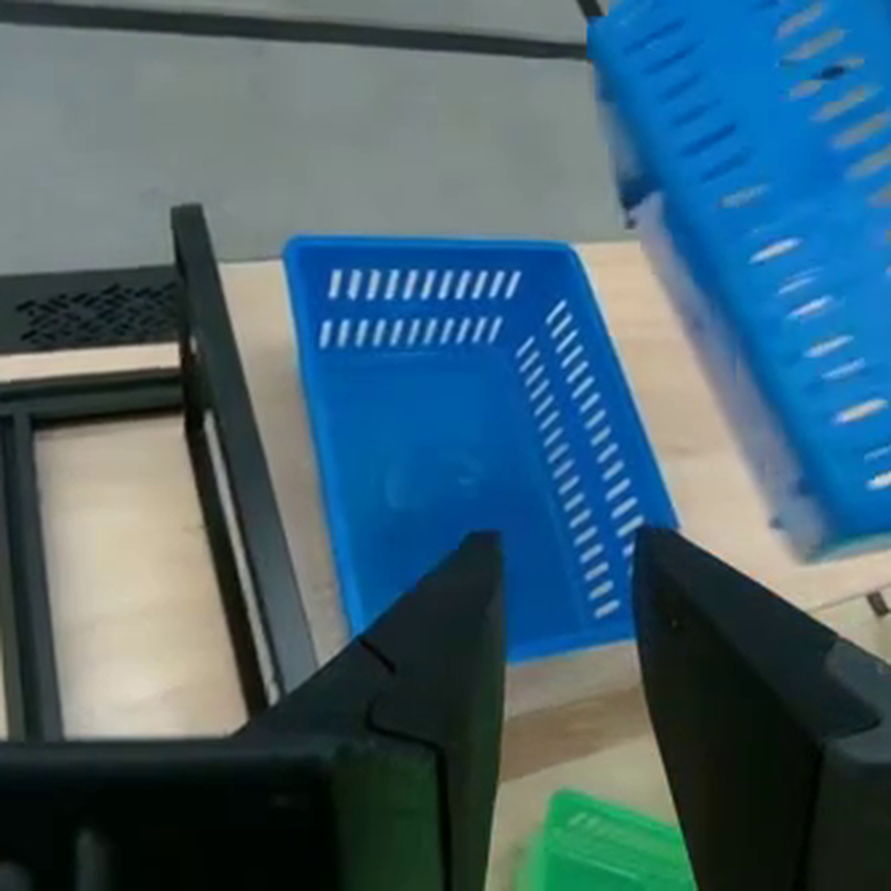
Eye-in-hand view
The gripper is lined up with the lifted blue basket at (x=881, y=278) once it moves 3.4 in to the right and 0.6 in up.
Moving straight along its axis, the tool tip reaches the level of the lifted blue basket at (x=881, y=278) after 4.5 in.
